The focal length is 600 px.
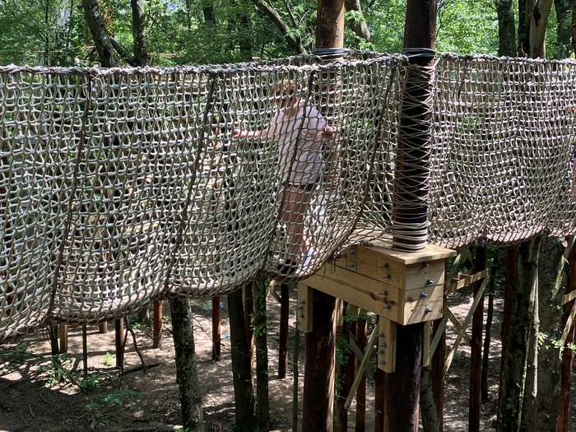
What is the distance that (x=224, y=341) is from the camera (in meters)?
9.03

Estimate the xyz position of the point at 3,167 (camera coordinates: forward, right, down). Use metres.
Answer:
(1.68, -0.79, -0.14)

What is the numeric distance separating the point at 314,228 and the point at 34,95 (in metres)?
1.23

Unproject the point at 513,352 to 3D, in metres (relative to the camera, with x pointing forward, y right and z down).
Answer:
(5.09, 1.91, 1.16)

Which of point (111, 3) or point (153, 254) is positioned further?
point (111, 3)

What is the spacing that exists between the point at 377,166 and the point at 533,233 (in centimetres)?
114

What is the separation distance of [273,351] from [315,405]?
5.52 metres

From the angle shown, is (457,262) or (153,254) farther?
(457,262)

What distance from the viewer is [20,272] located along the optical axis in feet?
5.82

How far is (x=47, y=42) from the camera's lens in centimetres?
671

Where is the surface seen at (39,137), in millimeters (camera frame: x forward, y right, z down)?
(1717, -709, -226)

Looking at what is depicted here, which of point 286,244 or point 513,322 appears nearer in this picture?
point 286,244

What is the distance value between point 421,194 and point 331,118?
56 cm

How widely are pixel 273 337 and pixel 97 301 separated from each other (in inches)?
301

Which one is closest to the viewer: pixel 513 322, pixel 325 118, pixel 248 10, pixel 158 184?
pixel 158 184

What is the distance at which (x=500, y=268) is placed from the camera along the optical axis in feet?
38.6

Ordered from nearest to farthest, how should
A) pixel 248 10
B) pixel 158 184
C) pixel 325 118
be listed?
pixel 158 184, pixel 325 118, pixel 248 10

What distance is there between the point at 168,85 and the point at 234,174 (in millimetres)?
433

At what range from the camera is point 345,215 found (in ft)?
8.78

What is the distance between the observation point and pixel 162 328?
9.29m

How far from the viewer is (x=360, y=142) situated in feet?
8.52

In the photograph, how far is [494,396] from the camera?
8.20 meters

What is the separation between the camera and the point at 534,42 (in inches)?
167
